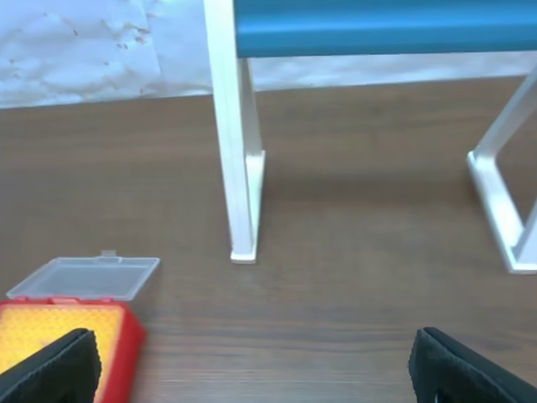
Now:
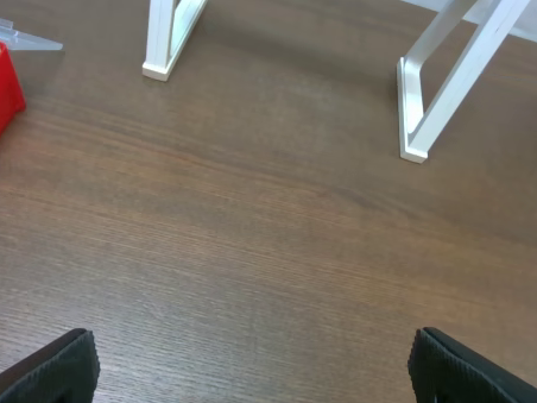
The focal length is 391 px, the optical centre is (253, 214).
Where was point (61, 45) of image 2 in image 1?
[157, 259]
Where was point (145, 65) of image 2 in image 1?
[234, 256]
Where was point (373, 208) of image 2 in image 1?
[504, 349]
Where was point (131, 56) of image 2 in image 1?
[216, 245]
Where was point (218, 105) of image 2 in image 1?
[310, 273]
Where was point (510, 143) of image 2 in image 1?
out of view
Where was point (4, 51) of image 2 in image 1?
[125, 309]
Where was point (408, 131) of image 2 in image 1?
[509, 243]
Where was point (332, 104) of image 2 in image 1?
[417, 231]
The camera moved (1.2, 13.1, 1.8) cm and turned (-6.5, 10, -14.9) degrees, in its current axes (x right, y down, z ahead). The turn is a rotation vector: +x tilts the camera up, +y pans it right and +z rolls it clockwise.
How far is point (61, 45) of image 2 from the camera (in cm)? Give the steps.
Match in image 1: (157, 259)
Lens distortion: small
Without the rotation = (157, 259) rotated by (6.5, -10, 14.9) degrees = (79, 179)
Disparity in y = 179 − 45 = 134 px
Pixels from centre = 179 − 214 = -35 px
Depth = (focal length × move down − pixels from centre × move ahead) / disparity = (391 × 13.1 − (-35) × 1.8) / 134 = (5122.1 − (-63)) / 134 = 5185.1 / 134 = 38.7 cm
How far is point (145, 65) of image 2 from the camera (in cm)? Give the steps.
Match in image 1: (234, 256)
Lens distortion: small
Without the rotation = (234, 256) rotated by (6.5, -10, 14.9) degrees = (161, 197)
Disparity in y = 197 − 65 = 132 px
Pixels from centre = 197 − 214 = -17 px
Depth = (focal length × move down − pixels from centre × move ahead) / disparity = (391 × 13.1 − (-17) × 1.8) / 132 = (5122.1 − (-30.6)) / 132 = 5152.7 / 132 = 39.0 cm
